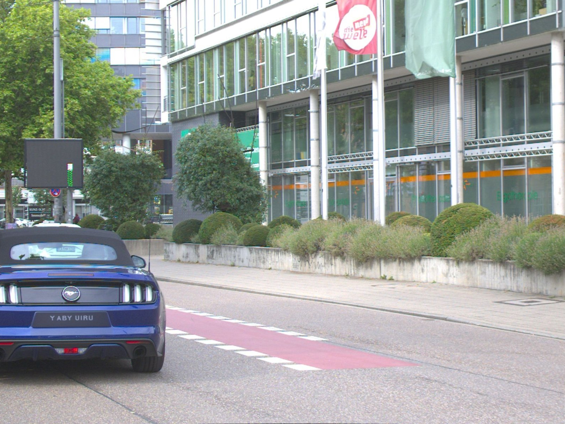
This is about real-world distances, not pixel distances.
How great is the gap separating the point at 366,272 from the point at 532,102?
1554 cm

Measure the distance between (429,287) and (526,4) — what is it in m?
16.6

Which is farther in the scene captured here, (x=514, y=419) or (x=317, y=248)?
(x=317, y=248)

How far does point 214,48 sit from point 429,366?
49.2m

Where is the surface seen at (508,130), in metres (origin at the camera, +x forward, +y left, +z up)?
(40.19, -7.51, 2.69)

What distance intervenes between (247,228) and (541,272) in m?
17.0

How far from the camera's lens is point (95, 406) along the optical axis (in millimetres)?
9775

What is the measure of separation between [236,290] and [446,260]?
5.24 metres

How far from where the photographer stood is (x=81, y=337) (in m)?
10.1

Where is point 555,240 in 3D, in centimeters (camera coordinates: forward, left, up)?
(2073, -468, -48)

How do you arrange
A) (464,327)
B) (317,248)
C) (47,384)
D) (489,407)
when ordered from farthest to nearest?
(317,248) → (464,327) → (47,384) → (489,407)

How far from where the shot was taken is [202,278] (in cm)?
3179

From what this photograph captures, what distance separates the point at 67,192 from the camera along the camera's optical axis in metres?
54.5

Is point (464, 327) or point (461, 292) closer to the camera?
point (464, 327)

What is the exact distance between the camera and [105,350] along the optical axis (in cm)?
1004

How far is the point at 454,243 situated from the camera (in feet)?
79.3

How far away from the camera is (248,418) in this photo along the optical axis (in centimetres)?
909

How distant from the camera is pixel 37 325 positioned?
9.98m

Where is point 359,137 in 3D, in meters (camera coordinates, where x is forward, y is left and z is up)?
(49.69, -3.16, 3.05)

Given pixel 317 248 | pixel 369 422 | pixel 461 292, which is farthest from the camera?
pixel 317 248

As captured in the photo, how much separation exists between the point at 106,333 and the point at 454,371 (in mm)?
3975

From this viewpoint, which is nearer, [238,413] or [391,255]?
[238,413]

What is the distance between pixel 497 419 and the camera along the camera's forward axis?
361 inches
